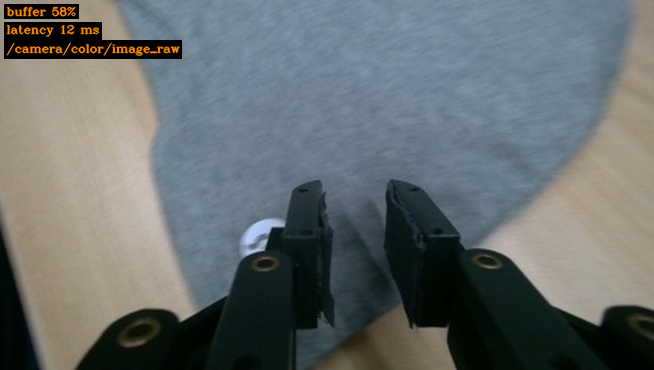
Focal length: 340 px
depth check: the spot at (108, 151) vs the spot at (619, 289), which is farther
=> the spot at (108, 151)
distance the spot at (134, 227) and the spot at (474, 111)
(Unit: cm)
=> 15.7 centimetres
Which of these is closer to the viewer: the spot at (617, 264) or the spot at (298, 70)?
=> the spot at (617, 264)
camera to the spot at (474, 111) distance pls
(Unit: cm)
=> 14.8 centimetres
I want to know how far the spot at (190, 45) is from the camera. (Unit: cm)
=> 16.7 centimetres
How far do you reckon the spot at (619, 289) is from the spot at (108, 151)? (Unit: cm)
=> 22.0 centimetres
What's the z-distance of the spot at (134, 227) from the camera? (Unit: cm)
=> 14.6 centimetres
